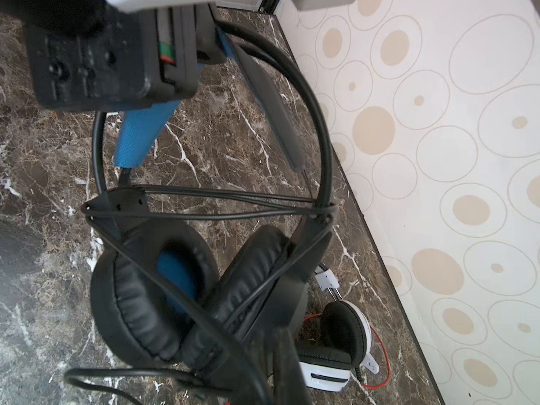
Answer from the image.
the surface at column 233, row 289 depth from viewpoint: 152 millimetres
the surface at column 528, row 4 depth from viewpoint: 342 millimetres
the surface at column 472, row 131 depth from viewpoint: 431 millimetres
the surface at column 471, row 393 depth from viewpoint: 560 millimetres
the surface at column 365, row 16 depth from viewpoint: 515 millimetres
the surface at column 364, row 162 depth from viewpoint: 612 millimetres
